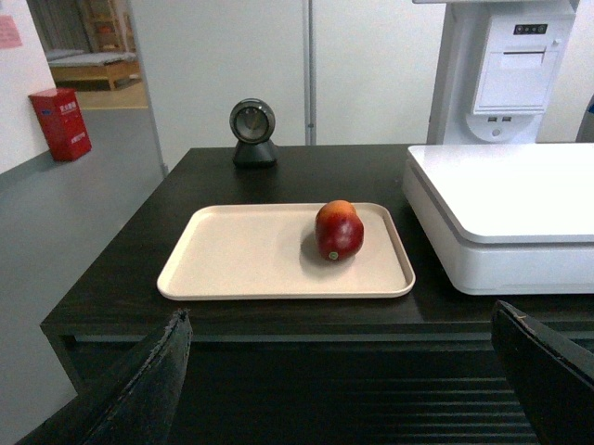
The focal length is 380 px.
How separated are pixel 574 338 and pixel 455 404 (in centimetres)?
14.8

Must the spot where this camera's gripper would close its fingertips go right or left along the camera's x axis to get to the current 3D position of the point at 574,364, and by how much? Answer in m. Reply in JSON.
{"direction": "right", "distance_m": 0.046}

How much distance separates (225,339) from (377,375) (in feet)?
0.564

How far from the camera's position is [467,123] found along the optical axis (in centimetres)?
64.6

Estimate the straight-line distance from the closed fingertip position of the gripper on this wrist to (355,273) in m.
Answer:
0.361

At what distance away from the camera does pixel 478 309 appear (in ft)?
1.313

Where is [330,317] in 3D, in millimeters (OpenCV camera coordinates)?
(28, 92, 398)

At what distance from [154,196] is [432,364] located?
532 mm

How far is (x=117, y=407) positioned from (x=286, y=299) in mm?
357

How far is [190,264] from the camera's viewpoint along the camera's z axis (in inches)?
19.03

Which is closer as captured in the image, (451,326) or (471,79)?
(451,326)

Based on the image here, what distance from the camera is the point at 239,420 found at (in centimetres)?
45.2

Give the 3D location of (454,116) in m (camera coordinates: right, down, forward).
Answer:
(0.262, -0.202, 0.651)

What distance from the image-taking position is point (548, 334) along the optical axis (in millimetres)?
83

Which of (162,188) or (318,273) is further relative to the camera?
(162,188)

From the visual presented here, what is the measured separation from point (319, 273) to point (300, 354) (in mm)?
102

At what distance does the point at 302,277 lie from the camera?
0.455 meters

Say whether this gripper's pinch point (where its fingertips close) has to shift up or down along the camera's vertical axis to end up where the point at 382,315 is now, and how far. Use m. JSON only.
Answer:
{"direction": "down", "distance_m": 0.068}

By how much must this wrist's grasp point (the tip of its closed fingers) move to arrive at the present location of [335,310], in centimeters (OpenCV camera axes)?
(2.5, 6.3, 30.7)

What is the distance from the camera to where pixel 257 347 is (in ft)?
1.321

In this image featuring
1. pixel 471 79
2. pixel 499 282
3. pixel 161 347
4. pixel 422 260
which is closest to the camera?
pixel 161 347

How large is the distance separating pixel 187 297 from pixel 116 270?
0.419 ft

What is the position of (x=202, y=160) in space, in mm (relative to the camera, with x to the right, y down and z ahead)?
(-222, -154, 814)

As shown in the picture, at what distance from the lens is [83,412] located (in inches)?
2.66

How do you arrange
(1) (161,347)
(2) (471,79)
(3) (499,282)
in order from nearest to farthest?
(1) (161,347) → (3) (499,282) → (2) (471,79)

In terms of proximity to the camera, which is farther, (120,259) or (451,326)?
(120,259)

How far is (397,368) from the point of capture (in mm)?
412
